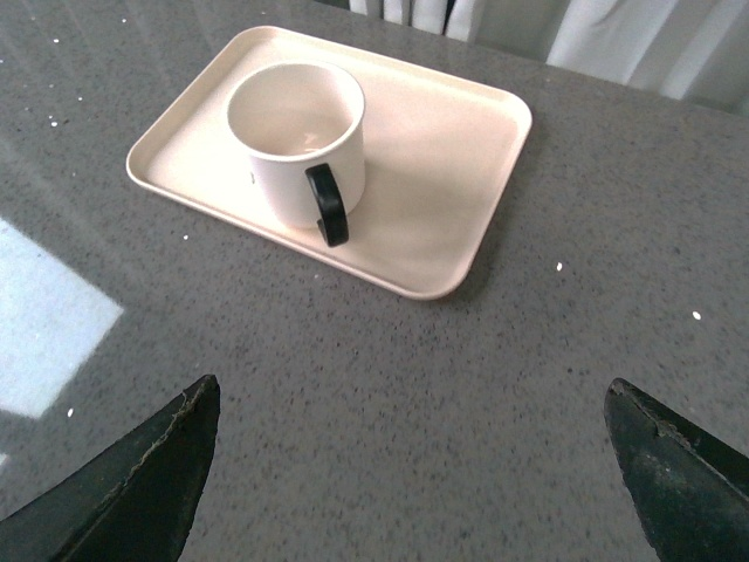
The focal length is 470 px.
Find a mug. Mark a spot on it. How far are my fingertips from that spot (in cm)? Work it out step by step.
Where the fingertips would meet: pixel (411, 391), depth: about 10.0 cm
Mug: pixel (295, 114), depth: about 36.4 cm
Ahead = object depth - fingertip depth = 36.4 - 10.0 = 26.4 cm
Right of the fingertips: about -7.0 cm
Down from the fingertips: about -15.7 cm
Total distance = sqrt(ahead^2 + right^2 + down^2) = sqrt(26.4^2 + (-7.0)^2 + (-15.7)^2) = 31.5 cm
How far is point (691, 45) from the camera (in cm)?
38.7
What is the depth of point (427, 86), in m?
0.45
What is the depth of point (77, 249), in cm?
36.8
